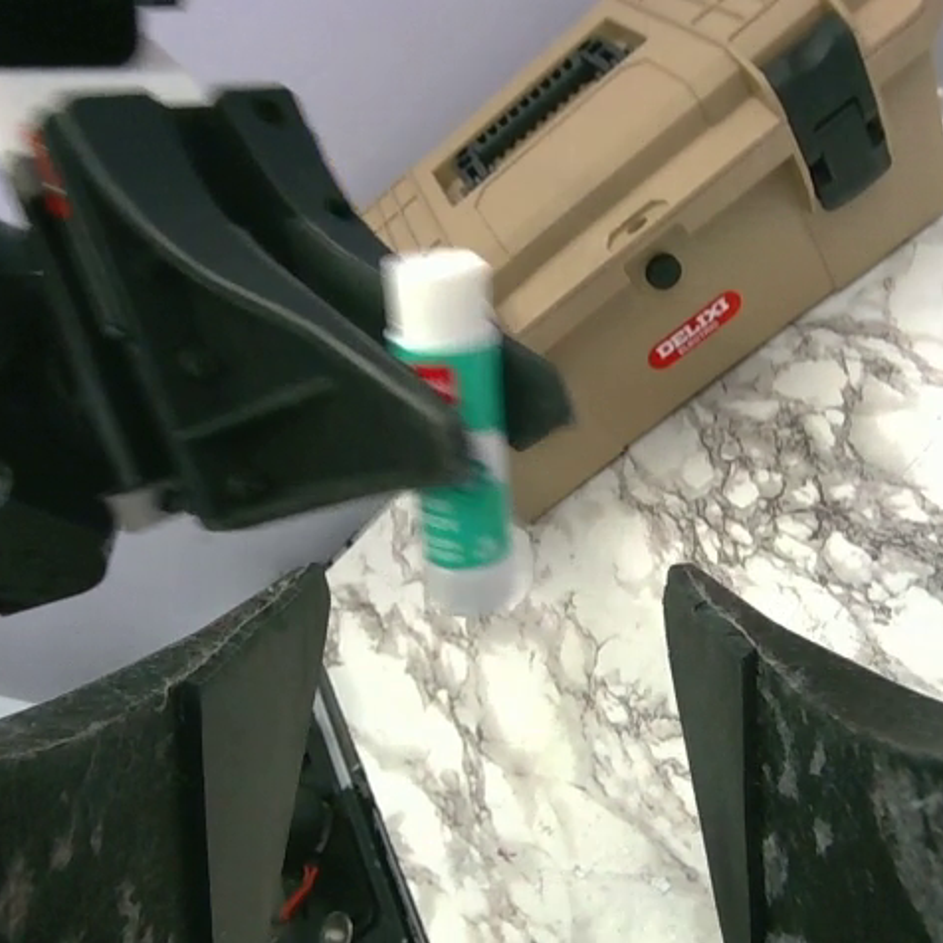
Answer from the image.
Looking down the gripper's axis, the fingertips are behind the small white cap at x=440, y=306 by 1.2in.
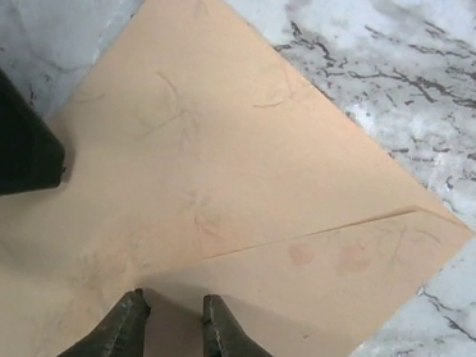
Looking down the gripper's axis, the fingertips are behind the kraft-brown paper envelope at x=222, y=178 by 1.1in.
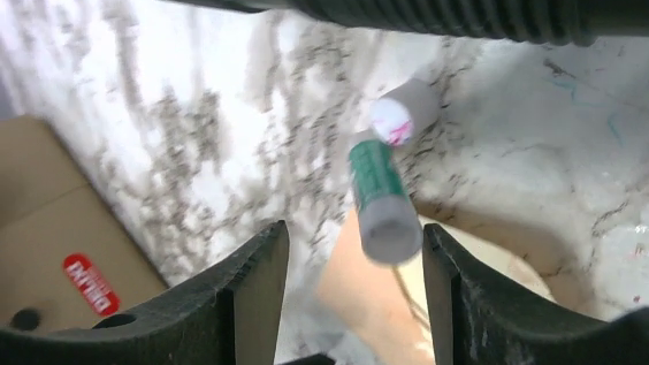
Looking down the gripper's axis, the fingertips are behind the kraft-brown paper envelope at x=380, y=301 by 1.5in.
